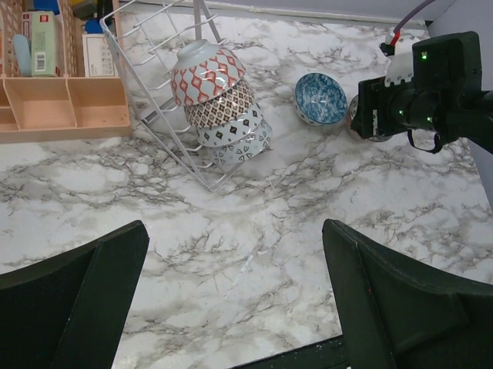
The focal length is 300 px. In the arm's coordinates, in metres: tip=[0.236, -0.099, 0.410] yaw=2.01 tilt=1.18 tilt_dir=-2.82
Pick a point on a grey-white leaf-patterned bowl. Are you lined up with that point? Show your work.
Grey-white leaf-patterned bowl: pixel (236, 153)
Where the gripper would land if lowered straight down: (180, 264)
Offset right in the image ~ 0.067 m
Offset up in the image ~ 0.161 m
Image right, in the arm's axes = (cos(yaw), sin(yaw)) = (cos(2.01), sin(2.01)) = (-0.425, 0.905)
Image up, in the arm's axes = (-sin(yaw), cos(yaw)) = (-0.905, -0.425)
Move = offset right * image right + offset up * image up = 0.067 * (-0.425, 0.905) + 0.161 * (-0.905, -0.425) = (-0.174, -0.008) m
Target = tip + move = (0.236, -0.099) + (-0.174, -0.008) = (0.062, -0.107) m
Distance to move = sqrt((-0.174)**2 + (-0.008)**2) = 0.174 m
Lined up (within 0.02 m)? 0.174 >= 0.02, so no
